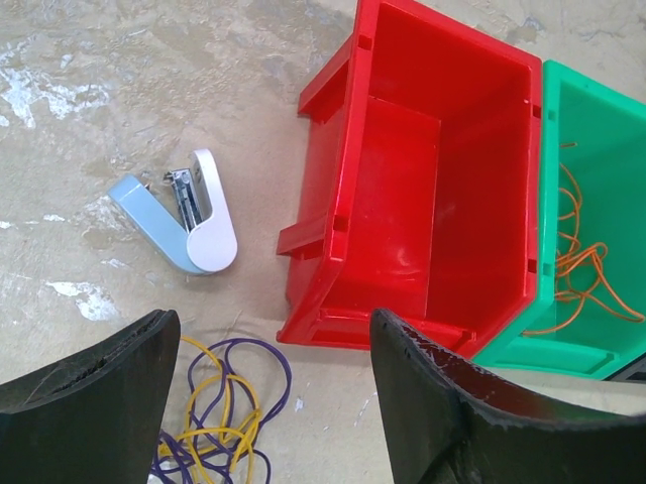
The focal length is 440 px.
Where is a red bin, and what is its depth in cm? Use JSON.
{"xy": [409, 241], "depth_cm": 29.2}
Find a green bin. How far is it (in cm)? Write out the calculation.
Pixel: (617, 133)
Edges: (570, 374), (634, 101)
Span in the image = √((634 − 570)² + (374 − 101)²) = 280 px
Physical span ≈ 18.2 cm
Depth = focal length × physical span / span in the image = 440 × 18.2 / 280 = 28.6 cm
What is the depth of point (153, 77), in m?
0.246
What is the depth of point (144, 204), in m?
0.213
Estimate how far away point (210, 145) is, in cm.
25.2
